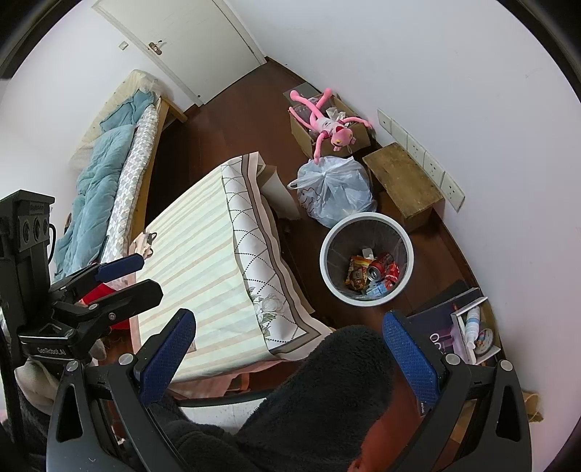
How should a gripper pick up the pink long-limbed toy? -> Close gently around its soft body and lift slowly so the dangling limbs don't snag.
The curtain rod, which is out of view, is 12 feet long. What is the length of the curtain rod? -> The curtain rod is 12 feet long.
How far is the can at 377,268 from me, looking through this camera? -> 65.7 centimetres.
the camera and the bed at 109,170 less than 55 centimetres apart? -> No.
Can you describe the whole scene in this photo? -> The photo looks down into a narrow room with white walls, a dark reddish-brown floor and a closed door at the far end. A striped cover is spread out on the left, with bedding beyond it, while a pink plush toy, a plastic bag, boxes and an open bin line the right side. Dark gripper parts show along the bottom and left edges.
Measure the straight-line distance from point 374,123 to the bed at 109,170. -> 151.1 centimetres.
